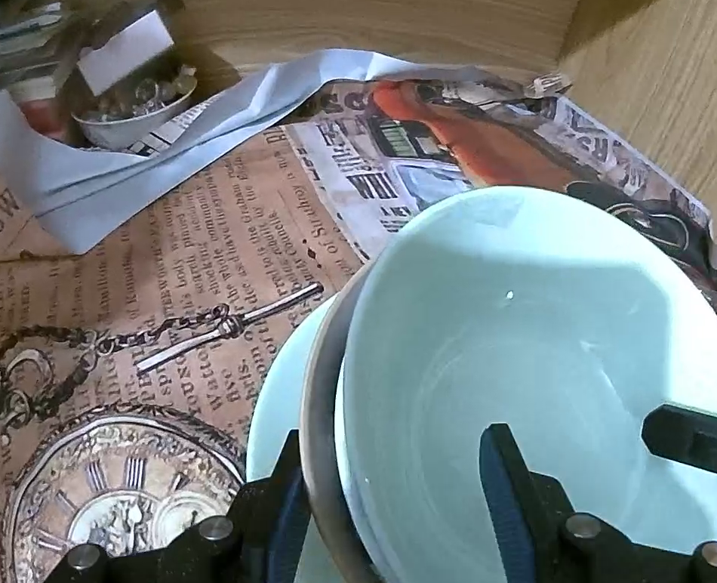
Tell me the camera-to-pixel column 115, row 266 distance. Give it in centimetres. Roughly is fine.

Approx. 25 cm

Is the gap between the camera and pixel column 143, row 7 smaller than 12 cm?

No

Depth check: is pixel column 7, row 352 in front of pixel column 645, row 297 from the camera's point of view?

No

